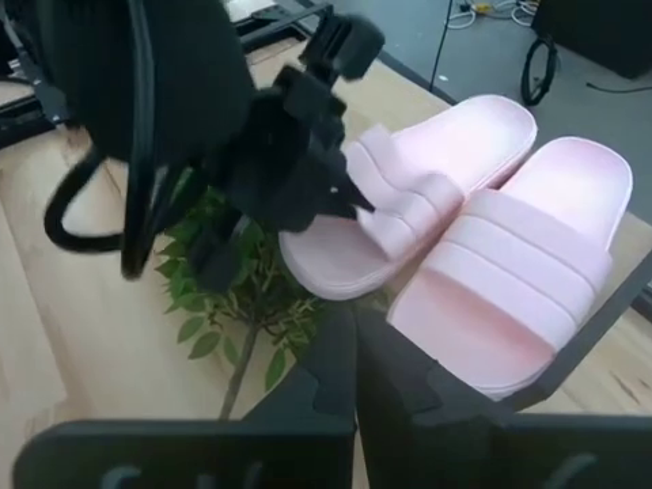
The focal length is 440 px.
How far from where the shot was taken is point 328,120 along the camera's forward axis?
223 millimetres

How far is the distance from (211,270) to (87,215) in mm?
363

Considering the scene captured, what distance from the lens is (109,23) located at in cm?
13.1

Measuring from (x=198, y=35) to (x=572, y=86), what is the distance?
238.0 centimetres

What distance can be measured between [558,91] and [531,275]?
2.16 m

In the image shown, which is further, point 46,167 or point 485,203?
point 46,167

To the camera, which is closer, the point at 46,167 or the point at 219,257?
the point at 219,257

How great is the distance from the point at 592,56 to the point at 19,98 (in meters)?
2.44

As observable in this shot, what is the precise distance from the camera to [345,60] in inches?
9.61

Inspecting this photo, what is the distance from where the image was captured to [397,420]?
0.07 metres

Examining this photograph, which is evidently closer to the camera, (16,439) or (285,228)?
(285,228)

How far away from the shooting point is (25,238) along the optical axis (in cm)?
52.3

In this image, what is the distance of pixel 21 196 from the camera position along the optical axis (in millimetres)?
563

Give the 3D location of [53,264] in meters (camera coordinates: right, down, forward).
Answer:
(-0.319, 0.023, 0.501)

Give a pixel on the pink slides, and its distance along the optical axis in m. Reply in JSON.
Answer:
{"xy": [480, 245], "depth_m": 0.276}

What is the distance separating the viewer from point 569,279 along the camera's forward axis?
0.862 feet

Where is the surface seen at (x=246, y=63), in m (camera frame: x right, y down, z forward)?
(-0.029, -0.066, 0.159)

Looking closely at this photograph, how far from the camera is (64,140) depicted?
0.63 metres
